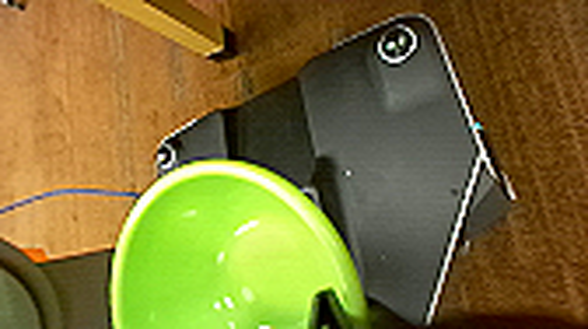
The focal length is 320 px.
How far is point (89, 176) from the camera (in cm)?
139.1
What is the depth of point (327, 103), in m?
0.505
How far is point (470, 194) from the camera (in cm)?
38.0
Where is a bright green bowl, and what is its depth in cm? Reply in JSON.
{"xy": [232, 250], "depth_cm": 16.5}
